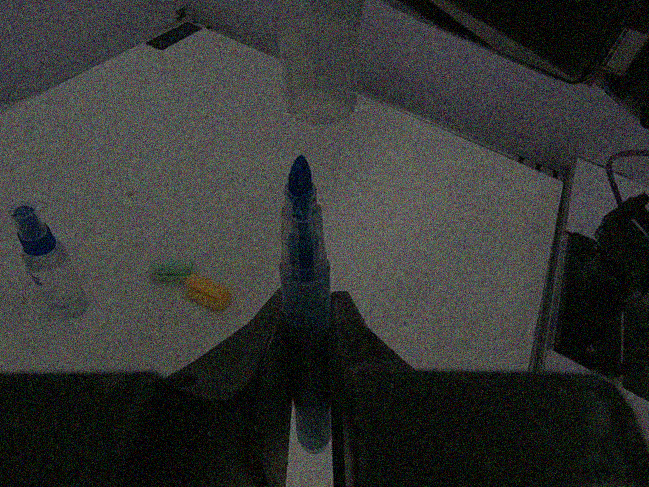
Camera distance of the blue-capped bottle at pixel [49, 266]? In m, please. 0.358
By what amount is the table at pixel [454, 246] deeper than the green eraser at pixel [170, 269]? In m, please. 0.106
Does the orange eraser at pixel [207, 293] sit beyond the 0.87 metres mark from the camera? No
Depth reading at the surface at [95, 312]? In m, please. 0.422
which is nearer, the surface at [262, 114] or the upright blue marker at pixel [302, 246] upright blue marker at pixel [302, 246]
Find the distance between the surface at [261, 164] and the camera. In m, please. 0.593
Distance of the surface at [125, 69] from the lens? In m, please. 0.676
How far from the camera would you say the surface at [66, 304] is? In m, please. 0.397
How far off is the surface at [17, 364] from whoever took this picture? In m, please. 0.380
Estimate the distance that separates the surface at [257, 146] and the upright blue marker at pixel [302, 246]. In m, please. 0.545
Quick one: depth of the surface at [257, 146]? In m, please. 0.614
